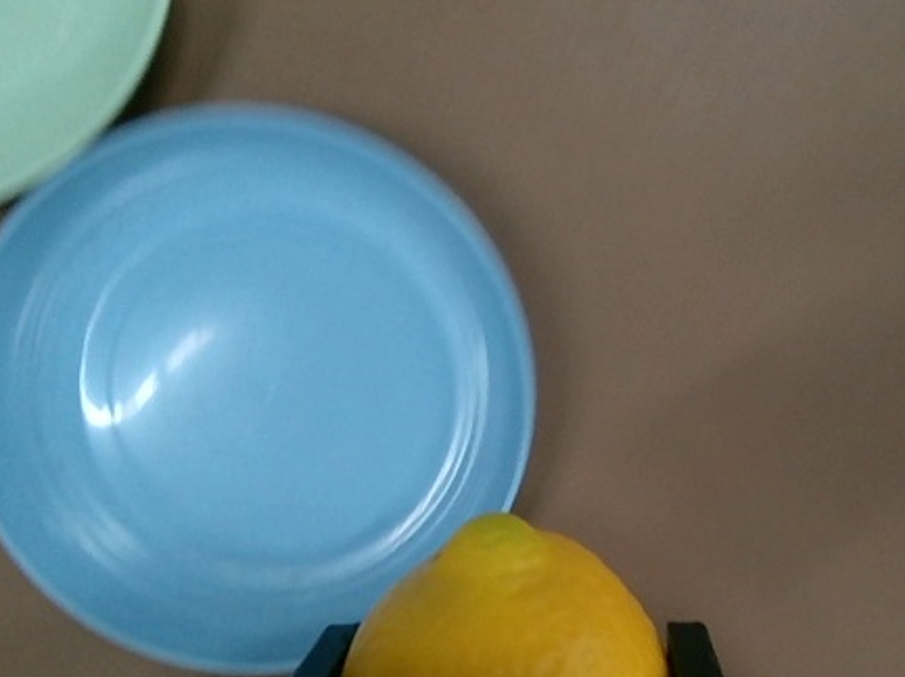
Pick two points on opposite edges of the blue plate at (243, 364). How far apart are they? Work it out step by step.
True size ≈ 19.7 cm
Opposite edges: (5, 546), (462, 205)
Size in the image = √((462 − 5)² + (546 − 205)²) = 570 px
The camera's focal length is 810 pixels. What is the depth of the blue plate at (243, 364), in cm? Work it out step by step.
Distance from the camera = focal length × true size ÷ size in the image = 810 × 19.7 ÷ 570 = 28.0 cm
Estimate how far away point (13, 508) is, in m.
0.278
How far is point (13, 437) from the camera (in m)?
0.278
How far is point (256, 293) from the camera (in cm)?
29.0
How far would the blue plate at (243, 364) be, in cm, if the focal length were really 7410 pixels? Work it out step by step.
Distance from the camera = focal length × true size ÷ size in the image = 7410 × 19.7 ÷ 570 = 256.1 cm
